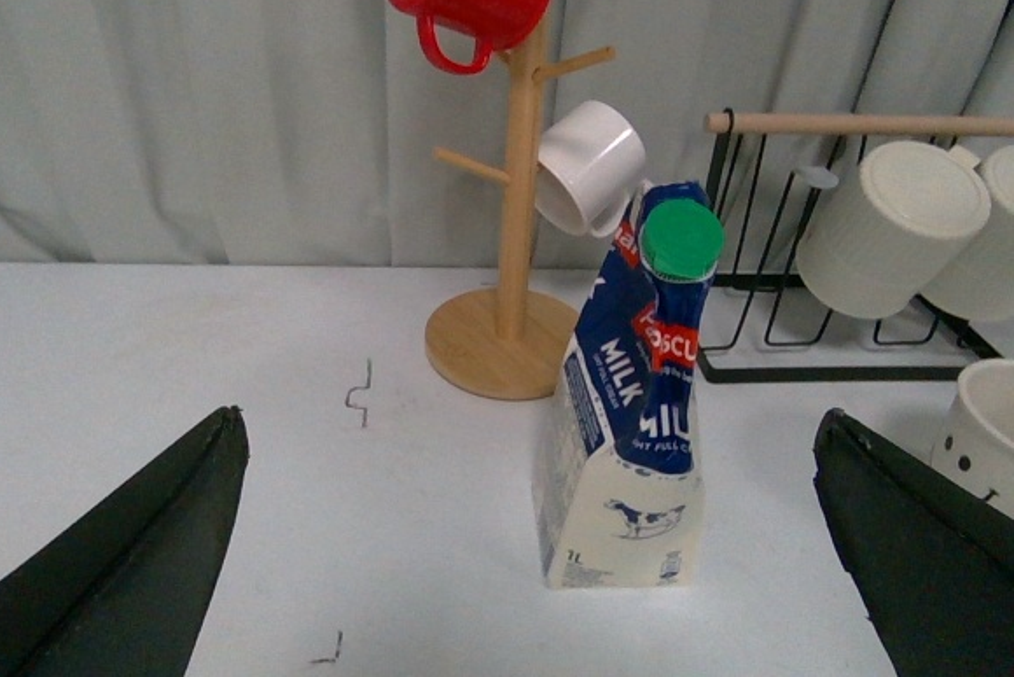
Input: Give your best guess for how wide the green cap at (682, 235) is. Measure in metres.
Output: Around 0.030m, I'd say.
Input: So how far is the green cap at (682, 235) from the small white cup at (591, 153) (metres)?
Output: Roughly 0.201m in a straight line.
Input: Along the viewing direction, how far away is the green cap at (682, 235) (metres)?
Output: It's roughly 0.268m from the lens.
